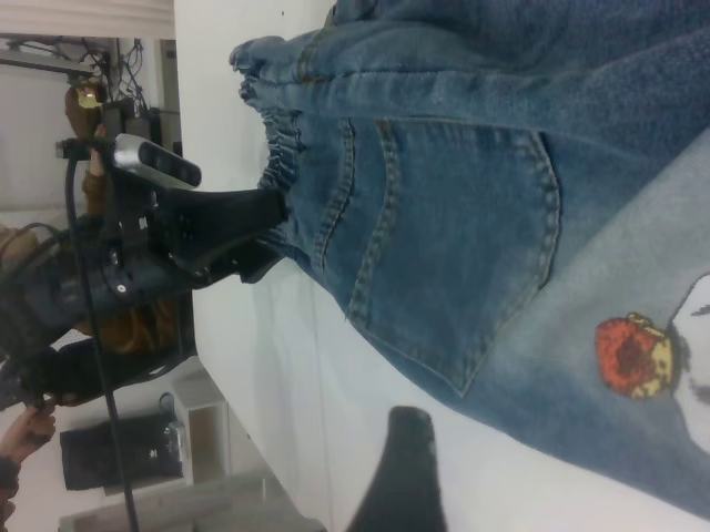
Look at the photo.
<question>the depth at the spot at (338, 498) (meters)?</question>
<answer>~0.530m</answer>
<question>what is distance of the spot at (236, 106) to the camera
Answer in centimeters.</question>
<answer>~63.2cm</answer>
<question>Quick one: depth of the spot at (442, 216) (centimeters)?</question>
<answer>~31.4cm</answer>
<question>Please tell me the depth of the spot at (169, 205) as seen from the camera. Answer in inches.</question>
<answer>~15.9in</answer>
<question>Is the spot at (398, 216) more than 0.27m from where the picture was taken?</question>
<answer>yes</answer>
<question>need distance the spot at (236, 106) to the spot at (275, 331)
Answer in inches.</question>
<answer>~8.4in</answer>
